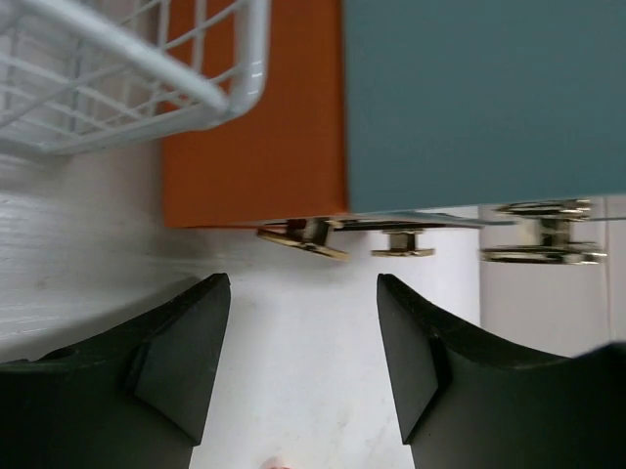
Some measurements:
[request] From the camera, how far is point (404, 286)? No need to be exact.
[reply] 12 cm
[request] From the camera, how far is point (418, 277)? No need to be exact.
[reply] 33 cm
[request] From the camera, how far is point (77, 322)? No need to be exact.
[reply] 11 cm
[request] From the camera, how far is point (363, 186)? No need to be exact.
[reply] 8 cm
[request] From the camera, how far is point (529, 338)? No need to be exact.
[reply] 49 cm
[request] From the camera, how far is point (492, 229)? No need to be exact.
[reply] 52 cm
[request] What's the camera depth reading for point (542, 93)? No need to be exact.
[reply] 6 cm
